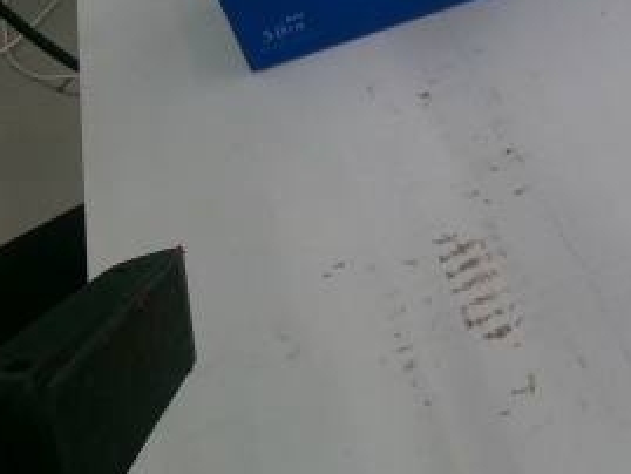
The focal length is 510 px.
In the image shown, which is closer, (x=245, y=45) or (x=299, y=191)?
(x=299, y=191)

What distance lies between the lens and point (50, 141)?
137.7cm

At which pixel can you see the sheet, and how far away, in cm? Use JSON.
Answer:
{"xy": [357, 343], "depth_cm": 30.1}

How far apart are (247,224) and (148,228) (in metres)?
0.071

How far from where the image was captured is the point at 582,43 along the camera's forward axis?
0.358 metres

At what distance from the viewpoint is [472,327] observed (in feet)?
0.947

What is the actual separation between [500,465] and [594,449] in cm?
5.0

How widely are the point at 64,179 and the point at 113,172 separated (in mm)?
1017

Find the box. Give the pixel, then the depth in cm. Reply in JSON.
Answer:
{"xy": [357, 10], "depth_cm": 38.2}

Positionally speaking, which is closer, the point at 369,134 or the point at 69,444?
the point at 69,444

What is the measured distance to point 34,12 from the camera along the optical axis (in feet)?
5.342

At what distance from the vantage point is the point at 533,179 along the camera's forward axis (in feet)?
1.049

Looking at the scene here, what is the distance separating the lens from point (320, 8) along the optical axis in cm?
37.2

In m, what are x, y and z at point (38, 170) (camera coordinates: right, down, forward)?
(-0.669, -0.164, 1.342)

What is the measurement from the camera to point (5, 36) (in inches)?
62.87

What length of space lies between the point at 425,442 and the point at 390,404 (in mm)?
27

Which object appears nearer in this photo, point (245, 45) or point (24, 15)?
point (245, 45)

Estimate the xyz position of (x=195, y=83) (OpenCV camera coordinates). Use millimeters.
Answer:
(-93, -123, 422)

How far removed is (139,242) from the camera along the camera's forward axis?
1.206 ft
